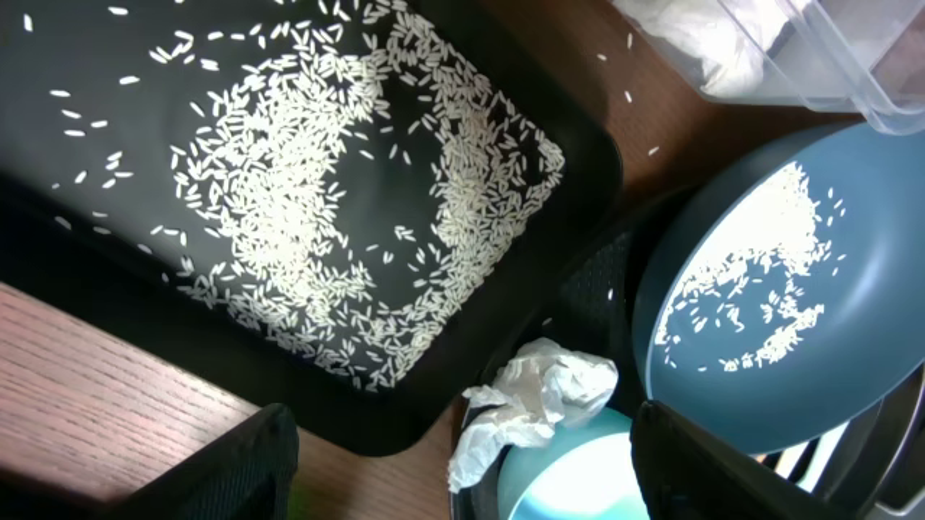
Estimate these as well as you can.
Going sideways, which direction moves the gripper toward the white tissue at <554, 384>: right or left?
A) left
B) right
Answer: B)
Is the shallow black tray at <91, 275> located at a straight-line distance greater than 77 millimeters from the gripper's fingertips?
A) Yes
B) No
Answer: A)
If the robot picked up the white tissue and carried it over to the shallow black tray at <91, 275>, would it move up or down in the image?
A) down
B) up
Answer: B)
